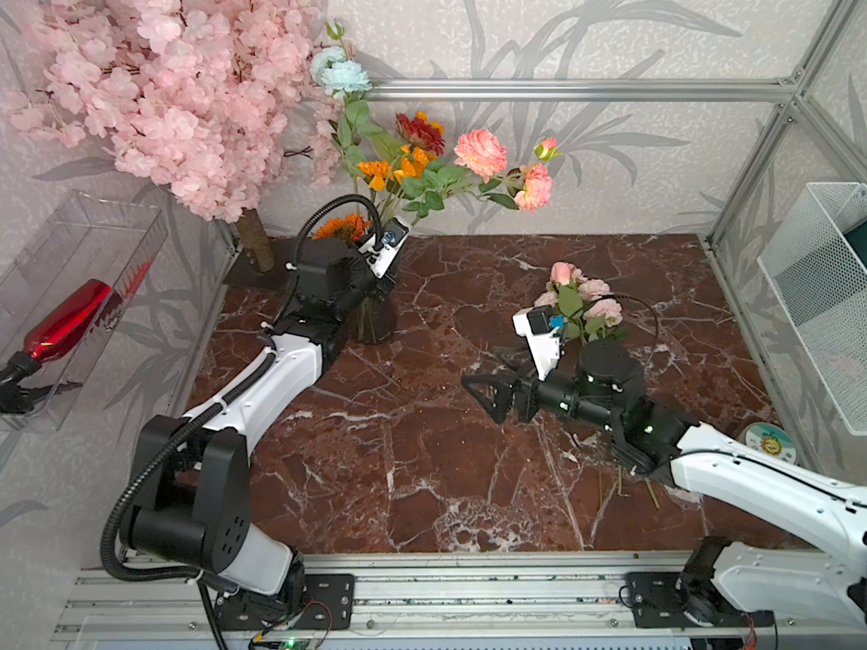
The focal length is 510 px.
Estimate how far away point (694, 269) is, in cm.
118.5
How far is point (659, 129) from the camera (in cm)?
106.5
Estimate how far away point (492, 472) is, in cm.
87.8
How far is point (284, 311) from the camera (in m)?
0.679
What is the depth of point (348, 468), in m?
0.884
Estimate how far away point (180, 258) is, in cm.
107.3
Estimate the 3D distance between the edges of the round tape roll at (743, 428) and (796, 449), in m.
0.083
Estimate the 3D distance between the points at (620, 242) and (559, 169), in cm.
24.8
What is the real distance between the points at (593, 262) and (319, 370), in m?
0.767
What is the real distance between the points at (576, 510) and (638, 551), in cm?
10.9
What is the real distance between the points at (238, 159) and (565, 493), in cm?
78.4
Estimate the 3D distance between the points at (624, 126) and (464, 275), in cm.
46.2
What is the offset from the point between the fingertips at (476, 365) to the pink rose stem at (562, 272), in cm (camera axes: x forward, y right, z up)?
31.5, 19.2, 14.0
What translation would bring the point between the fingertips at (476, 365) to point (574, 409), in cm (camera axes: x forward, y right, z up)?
-8.8, 12.0, -4.2
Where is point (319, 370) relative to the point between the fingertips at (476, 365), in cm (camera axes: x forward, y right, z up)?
-10.2, -19.8, 1.1
